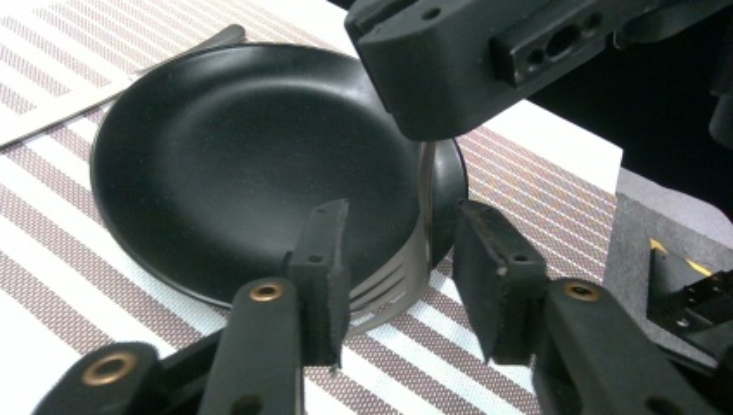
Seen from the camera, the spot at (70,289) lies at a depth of 6.8 inches.
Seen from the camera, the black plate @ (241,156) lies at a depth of 9.1 inches.
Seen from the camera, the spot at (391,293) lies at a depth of 7.3 inches.
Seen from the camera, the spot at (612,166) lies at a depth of 12.8 inches.
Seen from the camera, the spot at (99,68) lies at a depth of 10.3 inches.
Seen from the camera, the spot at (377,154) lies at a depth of 10.1 inches.
